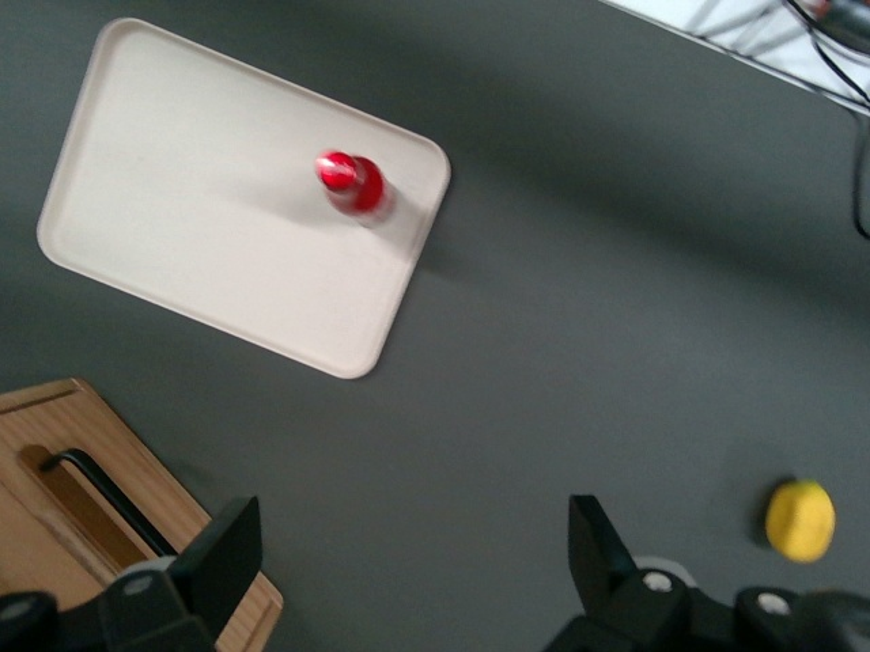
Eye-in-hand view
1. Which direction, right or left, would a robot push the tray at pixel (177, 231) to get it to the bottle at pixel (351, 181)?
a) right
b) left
a)
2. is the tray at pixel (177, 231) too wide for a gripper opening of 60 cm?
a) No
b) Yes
a)
